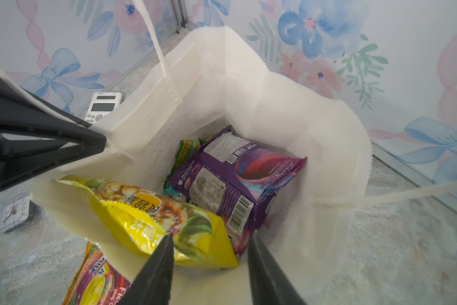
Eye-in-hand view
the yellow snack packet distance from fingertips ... 61 mm
